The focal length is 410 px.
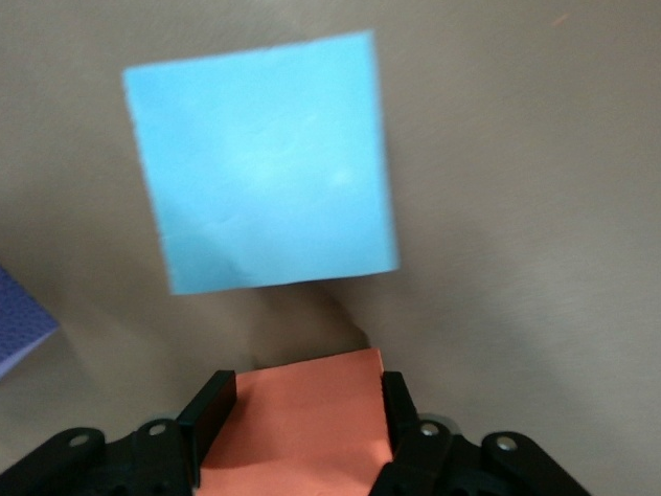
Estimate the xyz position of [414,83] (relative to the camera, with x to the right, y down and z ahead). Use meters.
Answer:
(0.031, -0.061, 0.151)

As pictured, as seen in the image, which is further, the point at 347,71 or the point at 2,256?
the point at 2,256

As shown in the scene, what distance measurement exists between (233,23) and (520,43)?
0.344ft

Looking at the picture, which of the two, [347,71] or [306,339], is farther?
[306,339]

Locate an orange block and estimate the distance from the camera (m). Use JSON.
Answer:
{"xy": [298, 431], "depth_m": 0.130}

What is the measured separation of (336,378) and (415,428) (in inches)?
1.84

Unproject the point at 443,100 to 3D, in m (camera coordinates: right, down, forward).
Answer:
(0.043, -0.055, 0.152)

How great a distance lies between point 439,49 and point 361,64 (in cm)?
6.8

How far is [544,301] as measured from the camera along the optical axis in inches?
6.67

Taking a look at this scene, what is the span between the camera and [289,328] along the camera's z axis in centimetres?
17.6

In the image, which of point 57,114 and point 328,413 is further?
point 57,114

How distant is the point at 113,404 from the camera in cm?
18.7

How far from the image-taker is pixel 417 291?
0.170 m

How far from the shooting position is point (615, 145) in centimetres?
15.4

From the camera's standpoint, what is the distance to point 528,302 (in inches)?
6.69

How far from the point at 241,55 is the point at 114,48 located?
0.086 metres

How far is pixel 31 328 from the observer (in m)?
0.168

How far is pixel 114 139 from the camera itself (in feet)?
0.521

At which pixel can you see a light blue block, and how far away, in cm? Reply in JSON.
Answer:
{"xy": [267, 168], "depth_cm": 10.2}
